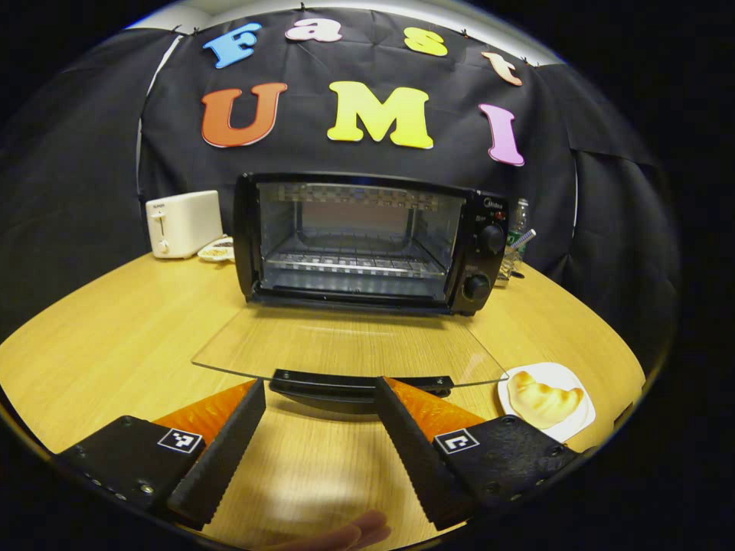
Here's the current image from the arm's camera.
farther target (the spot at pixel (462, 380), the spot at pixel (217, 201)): The spot at pixel (217, 201).
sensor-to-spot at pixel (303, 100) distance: 555 mm.
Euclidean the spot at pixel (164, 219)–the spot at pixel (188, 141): 445 mm.
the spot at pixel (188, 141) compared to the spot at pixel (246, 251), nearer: The spot at pixel (246, 251).
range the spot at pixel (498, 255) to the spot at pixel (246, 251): 308 mm.
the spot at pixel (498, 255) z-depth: 276 mm.
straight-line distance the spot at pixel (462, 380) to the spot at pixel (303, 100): 855 mm.
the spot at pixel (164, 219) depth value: 357 mm.
